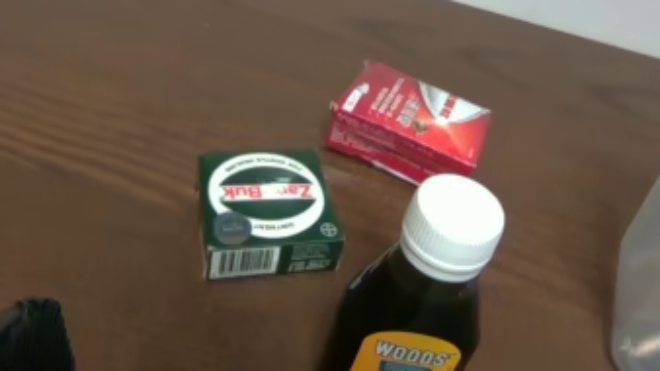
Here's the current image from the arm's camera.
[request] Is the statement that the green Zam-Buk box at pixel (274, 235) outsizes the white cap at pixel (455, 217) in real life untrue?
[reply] No
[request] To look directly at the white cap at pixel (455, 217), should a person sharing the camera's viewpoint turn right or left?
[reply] Right
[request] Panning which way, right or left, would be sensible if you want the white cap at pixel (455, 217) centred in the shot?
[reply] Right
